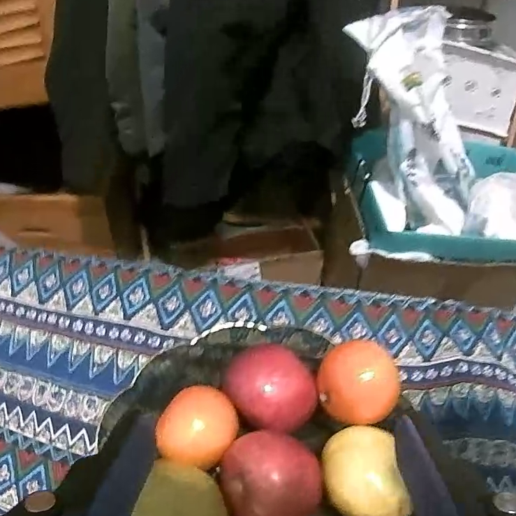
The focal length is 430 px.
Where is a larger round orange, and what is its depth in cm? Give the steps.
Location: (357, 381)
Endpoints: (316, 384), (400, 381)
Span in pixels = √((400 − 316)² + (384 − 381)²) = 84 px
Physical span ≈ 5.9 cm
Depth = focal length × physical span ÷ span in pixels = 430 × 5.9 ÷ 84 = 30.2 cm
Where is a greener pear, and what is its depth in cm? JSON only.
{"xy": [179, 510], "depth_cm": 22.8}
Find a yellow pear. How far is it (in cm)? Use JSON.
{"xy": [366, 489], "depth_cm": 24.5}
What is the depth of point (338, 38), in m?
0.496
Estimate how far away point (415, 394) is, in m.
0.356
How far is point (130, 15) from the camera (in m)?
0.434
